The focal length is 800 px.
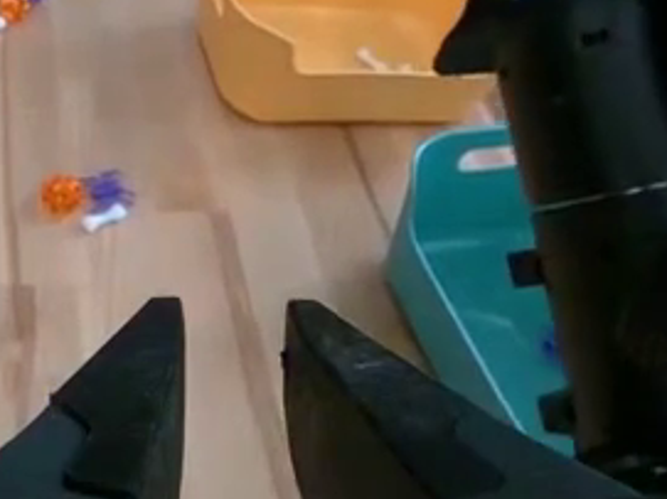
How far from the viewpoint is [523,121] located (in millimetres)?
217

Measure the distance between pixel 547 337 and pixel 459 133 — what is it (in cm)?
12.1

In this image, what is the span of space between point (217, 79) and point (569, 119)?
322mm

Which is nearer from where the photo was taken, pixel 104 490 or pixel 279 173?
pixel 104 490

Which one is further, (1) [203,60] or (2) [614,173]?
(1) [203,60]

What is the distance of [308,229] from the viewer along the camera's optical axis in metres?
0.453

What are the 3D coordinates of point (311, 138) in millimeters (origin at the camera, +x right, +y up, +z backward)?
(-15, 69, -503)

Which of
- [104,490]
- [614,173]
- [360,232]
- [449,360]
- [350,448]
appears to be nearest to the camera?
[104,490]

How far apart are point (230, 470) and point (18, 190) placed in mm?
185

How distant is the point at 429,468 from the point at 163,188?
38.8 cm

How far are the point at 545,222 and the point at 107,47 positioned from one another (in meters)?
0.368

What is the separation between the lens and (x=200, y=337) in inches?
15.13

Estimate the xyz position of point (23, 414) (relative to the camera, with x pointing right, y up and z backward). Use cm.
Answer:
(-13.3, -7.2, -32.9)

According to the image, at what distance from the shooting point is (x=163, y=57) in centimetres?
51.2

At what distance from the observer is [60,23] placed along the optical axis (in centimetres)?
50.2

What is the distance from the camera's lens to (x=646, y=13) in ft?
0.654

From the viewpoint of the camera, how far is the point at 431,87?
0.507 meters

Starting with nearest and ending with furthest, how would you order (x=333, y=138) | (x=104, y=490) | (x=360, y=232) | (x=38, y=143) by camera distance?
(x=104, y=490) → (x=38, y=143) → (x=360, y=232) → (x=333, y=138)

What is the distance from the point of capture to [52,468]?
0.060 metres

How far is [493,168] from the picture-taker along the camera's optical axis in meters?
0.451

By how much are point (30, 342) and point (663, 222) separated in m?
0.265

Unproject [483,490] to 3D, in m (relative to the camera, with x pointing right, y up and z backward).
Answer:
(0.011, -0.018, -0.065)

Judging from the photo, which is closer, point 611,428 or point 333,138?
point 611,428
